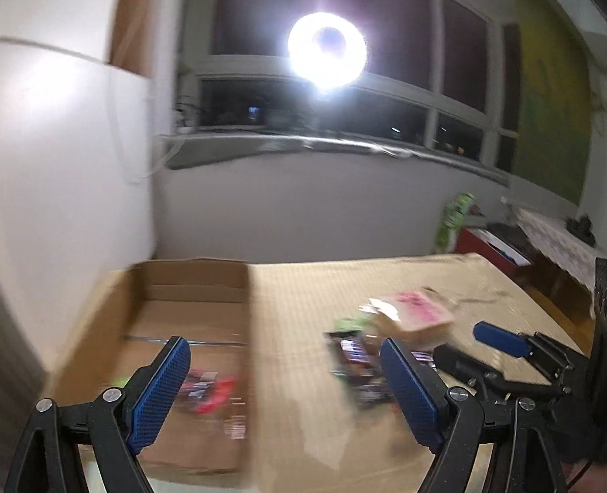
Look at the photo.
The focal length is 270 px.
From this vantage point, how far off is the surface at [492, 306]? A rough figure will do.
15 in.
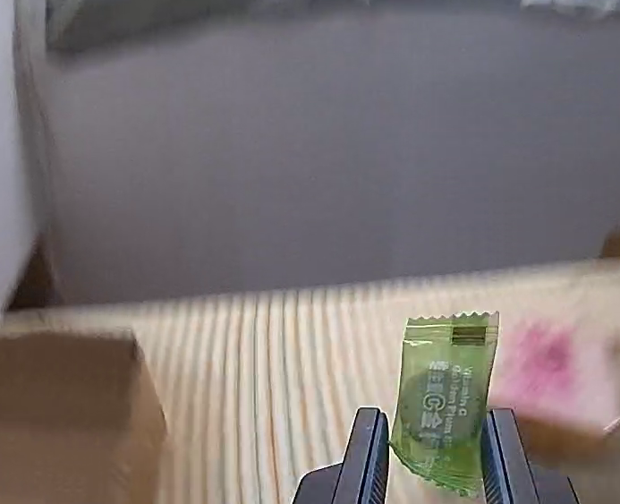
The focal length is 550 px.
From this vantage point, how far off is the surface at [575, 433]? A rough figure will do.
10 in.
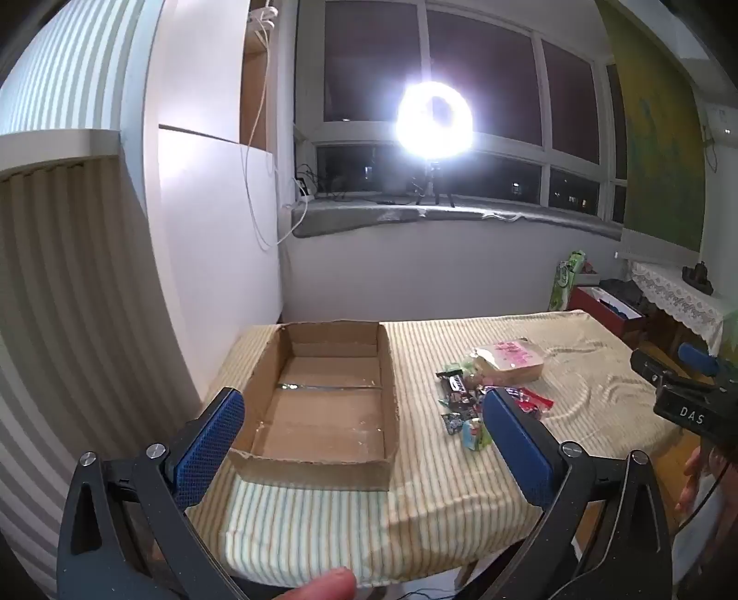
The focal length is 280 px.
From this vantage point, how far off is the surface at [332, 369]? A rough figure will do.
17 in.
